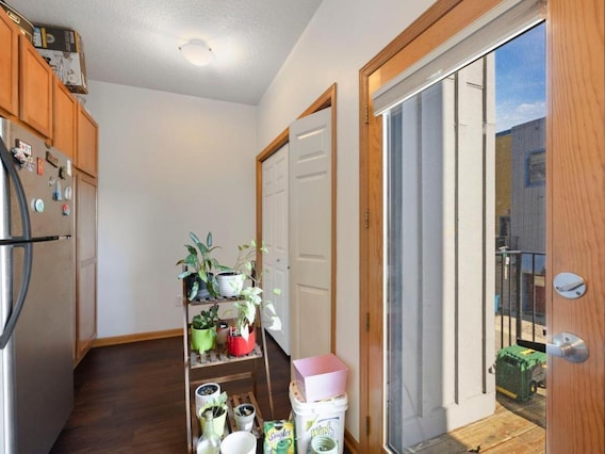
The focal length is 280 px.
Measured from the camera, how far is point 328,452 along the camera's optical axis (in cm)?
129

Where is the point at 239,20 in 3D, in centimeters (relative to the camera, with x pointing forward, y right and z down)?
(207, -47, -151)

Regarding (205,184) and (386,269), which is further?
(205,184)

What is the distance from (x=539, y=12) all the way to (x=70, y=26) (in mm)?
2865

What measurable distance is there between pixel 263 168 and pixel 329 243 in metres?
1.93

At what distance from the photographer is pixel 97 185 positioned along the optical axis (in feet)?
9.37

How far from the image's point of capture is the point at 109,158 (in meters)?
2.92

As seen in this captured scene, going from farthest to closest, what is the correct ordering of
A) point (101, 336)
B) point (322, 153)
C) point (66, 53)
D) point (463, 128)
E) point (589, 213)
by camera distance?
1. point (101, 336)
2. point (66, 53)
3. point (322, 153)
4. point (463, 128)
5. point (589, 213)

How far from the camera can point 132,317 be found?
3.02m

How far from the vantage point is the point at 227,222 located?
342cm

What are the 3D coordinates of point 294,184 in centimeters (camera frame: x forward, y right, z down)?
(205, -6, -30)

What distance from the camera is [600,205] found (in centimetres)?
66

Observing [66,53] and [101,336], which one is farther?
[101,336]

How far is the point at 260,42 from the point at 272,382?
2725 millimetres

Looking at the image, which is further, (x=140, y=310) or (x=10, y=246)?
(x=140, y=310)

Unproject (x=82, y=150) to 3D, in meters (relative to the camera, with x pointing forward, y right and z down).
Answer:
(2.44, -1.94, -0.67)

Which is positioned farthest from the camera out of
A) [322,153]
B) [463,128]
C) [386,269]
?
[322,153]

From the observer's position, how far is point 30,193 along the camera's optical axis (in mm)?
1240

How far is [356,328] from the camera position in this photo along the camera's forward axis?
1527 millimetres

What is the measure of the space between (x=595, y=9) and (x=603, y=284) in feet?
2.03

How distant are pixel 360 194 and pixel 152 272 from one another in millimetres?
2630

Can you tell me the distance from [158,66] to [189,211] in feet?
4.82

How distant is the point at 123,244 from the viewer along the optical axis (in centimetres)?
299
